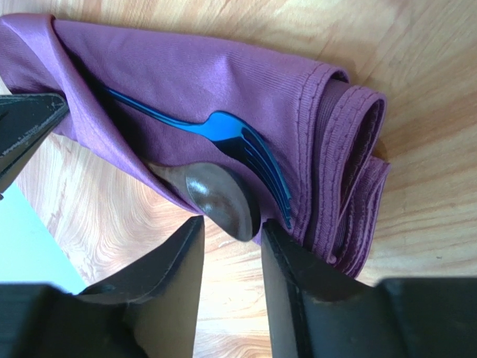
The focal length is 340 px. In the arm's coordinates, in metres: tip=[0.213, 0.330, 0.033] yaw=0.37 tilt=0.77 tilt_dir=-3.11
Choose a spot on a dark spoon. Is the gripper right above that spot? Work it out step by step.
Dark spoon: at (223, 200)
Spot straight below the gripper: (233, 226)
Gap right in the picture ≈ -0.003 m
Gap up in the picture ≈ 0.015 m
Picture right, in the arm's axes = (cos(yaw), sin(yaw)) = (cos(0.37), sin(0.37)) = (0.932, 0.362)
Picture up, in the arm's axes = (-sin(yaw), cos(yaw)) = (-0.362, 0.932)
Move = gap right × picture right + gap up × picture up = -0.003 × (0.932, 0.362) + 0.015 × (-0.362, 0.932) = (-0.008, 0.013) m
Target = tip + move = (0.213, 0.330) + (-0.008, 0.013) = (0.205, 0.343) m
Distance to move = √((-0.008)² + 0.013²) = 0.015 m
Lined up (within 0.02 m)? 0.015 < 0.02, so yes
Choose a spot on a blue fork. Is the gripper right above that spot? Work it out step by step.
Blue fork: at (250, 149)
Spot straight below the gripper: (233, 226)
Gap right in the picture ≈ 0.004 m
Gap up in the picture ≈ 0.037 m
Picture right, in the arm's axes = (cos(yaw), sin(yaw)) = (cos(0.37), sin(0.37)) = (0.932, 0.362)
Picture up, in the arm's axes = (-sin(yaw), cos(yaw)) = (-0.362, 0.932)
Move = gap right × picture right + gap up × picture up = 0.004 × (0.932, 0.362) + 0.037 × (-0.362, 0.932) = (-0.010, 0.036) m
Target = tip + move = (0.213, 0.330) + (-0.010, 0.036) = (0.203, 0.366) m
Distance to move = √((-0.010)² + 0.036²) = 0.037 m
Lined up (within 0.02 m)? 0.037 ≥ 0.02, so no
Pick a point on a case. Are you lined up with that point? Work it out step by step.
Case: at (218, 79)
Spot straight below the gripper: (233, 226)
Gap right in the picture ≈ -0.011 m
Gap up in the picture ≈ 0.061 m
Picture right, in the arm's axes = (cos(yaw), sin(yaw)) = (cos(0.37), sin(0.37)) = (0.932, 0.362)
Picture up, in the arm's axes = (-sin(yaw), cos(yaw)) = (-0.362, 0.932)
Move = gap right × picture right + gap up × picture up = -0.011 × (0.932, 0.362) + 0.061 × (-0.362, 0.932) = (-0.032, 0.053) m
Target = tip + move = (0.213, 0.330) + (-0.032, 0.053) = (0.181, 0.383) m
Distance to move = √((-0.032)² + 0.053²) = 0.062 m
Lined up (within 0.02 m)? 0.062 ≥ 0.02, so no
